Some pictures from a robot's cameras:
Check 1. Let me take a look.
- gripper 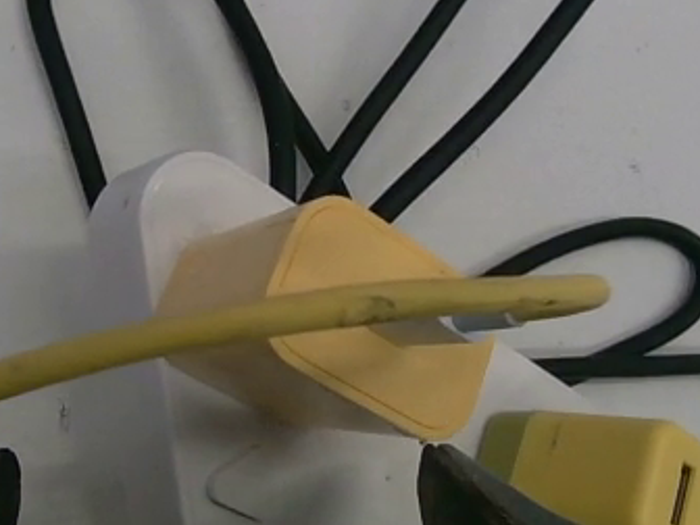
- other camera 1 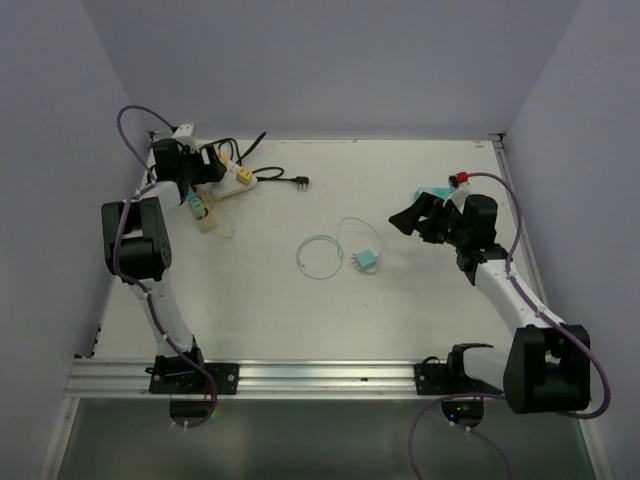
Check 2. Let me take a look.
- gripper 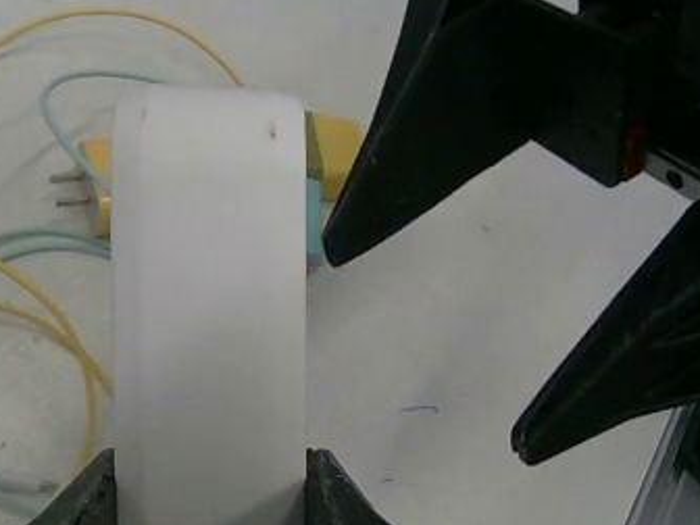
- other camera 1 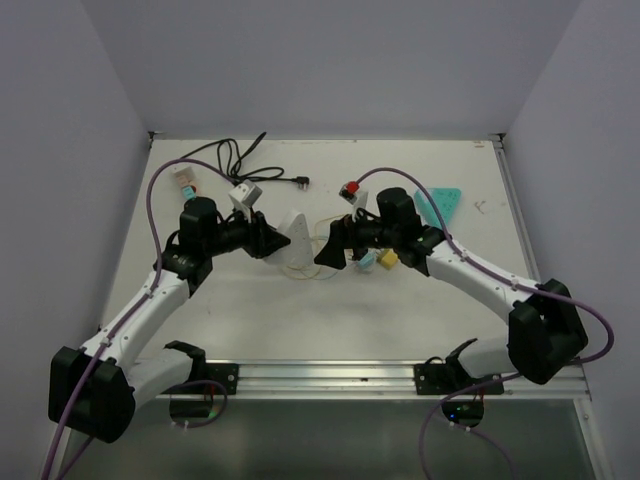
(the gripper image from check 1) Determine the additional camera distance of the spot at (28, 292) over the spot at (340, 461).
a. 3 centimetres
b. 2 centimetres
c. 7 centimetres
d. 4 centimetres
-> d
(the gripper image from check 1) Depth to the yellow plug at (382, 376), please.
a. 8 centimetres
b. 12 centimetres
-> b
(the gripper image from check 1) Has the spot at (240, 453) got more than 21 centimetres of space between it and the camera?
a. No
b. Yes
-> a
